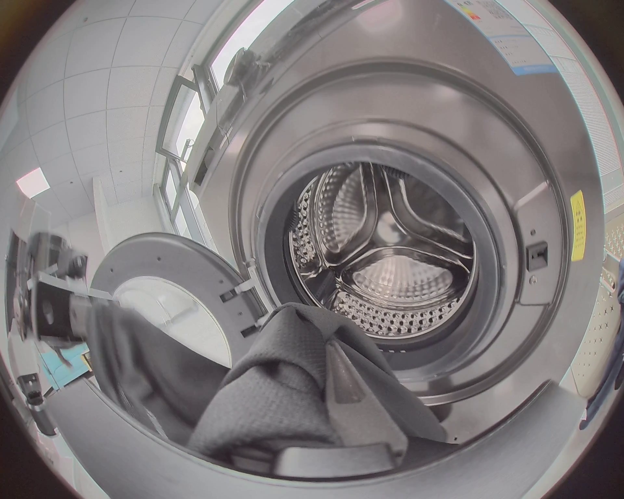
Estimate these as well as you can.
What's the depth of the spot at pixel <187, 218> in this frame in mm? Tell me briefly.

The spot at pixel <187, 218> has a depth from the camera of 2289 mm.

What is the depth value of the spot at pixel <166, 158> in mm? Tell me briefly.

From the viewpoint of this photo, the spot at pixel <166, 158> is 2231 mm away.

Depth to the spot at pixel <407, 107>, please. Use mm. Tell me briefly.

The spot at pixel <407, 107> appears at a camera distance of 97 mm.

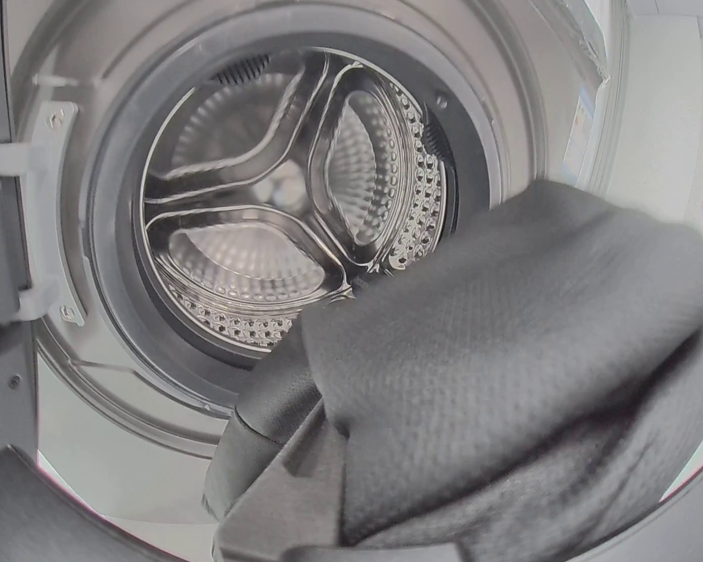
What's the depth of the spot at pixel <173, 49> in this frame in mm? Tell me briefly.

The spot at pixel <173, 49> has a depth from the camera of 83 mm.

What is the depth value of the spot at pixel <222, 215> in mm? Tell me briefly.

From the viewpoint of this photo, the spot at pixel <222, 215> is 400 mm away.

Depth to the spot at pixel <306, 83>, please. Use mm. Tell me briefly.

The spot at pixel <306, 83> appears at a camera distance of 349 mm.

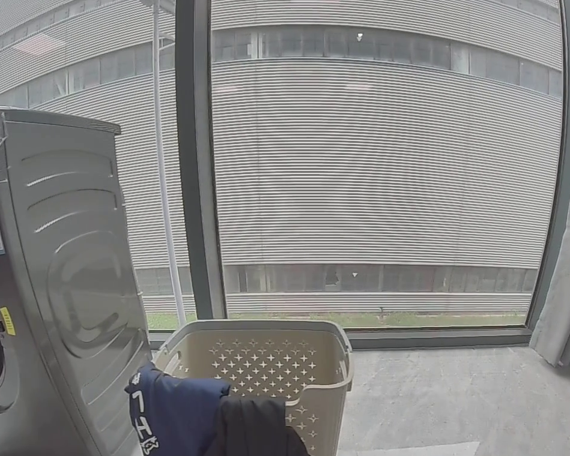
What's the depth of the spot at pixel <153, 49> in this frame in mm? Tell me briefly.

The spot at pixel <153, 49> has a depth from the camera of 1079 mm.

What is the depth value of the spot at pixel <188, 455> in mm? Tell me briefly.

From the viewpoint of this photo, the spot at pixel <188, 455> is 431 mm away.

Depth to the spot at pixel <257, 218>, please. Use mm. Tell me briefly.

The spot at pixel <257, 218> appears at a camera distance of 1210 mm.

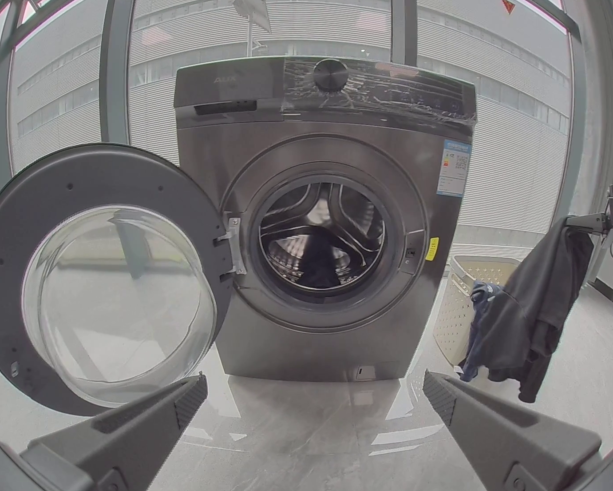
What's the depth of the spot at pixel <492, 149> in this frame in mm? Tell me briefly.

The spot at pixel <492, 149> has a depth from the camera of 1099 mm.

What is the depth value of the spot at pixel <391, 102> in mm? Tell me briefly.

From the viewpoint of this photo, the spot at pixel <391, 102> is 357 mm away.

Depth to the spot at pixel <454, 324>, please. Use mm. Tell me briefly.

The spot at pixel <454, 324> appears at a camera distance of 693 mm.

